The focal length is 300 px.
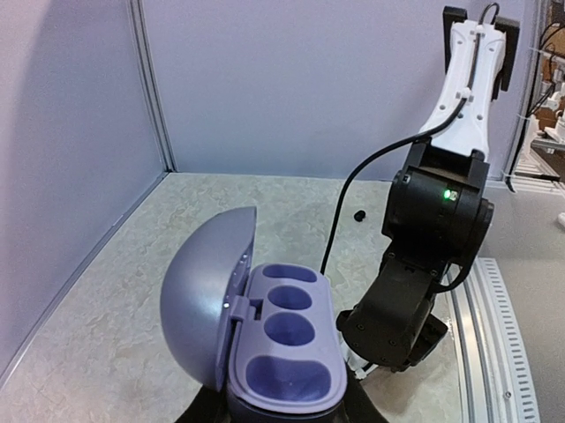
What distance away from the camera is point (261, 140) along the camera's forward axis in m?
0.81

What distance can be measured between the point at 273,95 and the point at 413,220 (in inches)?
23.87

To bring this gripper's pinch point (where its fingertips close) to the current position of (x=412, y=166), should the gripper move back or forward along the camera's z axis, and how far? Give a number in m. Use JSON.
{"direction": "forward", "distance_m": 0.128}

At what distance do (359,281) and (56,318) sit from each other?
56.9 centimetres

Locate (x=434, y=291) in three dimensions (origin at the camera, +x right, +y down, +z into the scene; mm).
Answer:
(133, 72, 229)

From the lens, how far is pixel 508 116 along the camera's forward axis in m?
0.60

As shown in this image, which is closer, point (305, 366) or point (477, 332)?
point (305, 366)

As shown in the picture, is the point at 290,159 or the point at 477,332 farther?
the point at 290,159

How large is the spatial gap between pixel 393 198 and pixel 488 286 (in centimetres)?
38.1

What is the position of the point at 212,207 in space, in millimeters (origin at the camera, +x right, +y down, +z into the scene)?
(-160, 0, 697)

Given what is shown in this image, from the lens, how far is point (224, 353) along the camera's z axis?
0.07 m

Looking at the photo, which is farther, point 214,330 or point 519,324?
point 519,324

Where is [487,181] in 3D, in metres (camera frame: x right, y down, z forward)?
(0.583, -0.075, 0.705)

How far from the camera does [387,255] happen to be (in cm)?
23.0

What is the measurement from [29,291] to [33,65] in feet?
1.43

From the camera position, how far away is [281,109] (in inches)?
29.48

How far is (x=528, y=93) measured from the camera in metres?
0.54

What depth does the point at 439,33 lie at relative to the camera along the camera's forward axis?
0.54 meters

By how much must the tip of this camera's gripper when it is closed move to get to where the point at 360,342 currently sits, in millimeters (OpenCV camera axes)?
(63, 53, 121)

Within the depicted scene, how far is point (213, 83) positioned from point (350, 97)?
36.0 cm

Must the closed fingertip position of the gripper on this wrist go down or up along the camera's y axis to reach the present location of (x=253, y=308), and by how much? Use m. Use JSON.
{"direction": "up", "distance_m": 0.024}

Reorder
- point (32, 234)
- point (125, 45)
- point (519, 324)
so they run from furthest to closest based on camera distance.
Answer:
1. point (125, 45)
2. point (32, 234)
3. point (519, 324)

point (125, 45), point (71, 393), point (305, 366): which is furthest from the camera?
point (125, 45)

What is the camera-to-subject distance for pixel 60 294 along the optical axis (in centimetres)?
48.6

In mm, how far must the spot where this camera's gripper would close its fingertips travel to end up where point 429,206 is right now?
167

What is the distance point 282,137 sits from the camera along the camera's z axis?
0.80 metres

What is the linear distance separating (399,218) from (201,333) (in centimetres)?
19.7
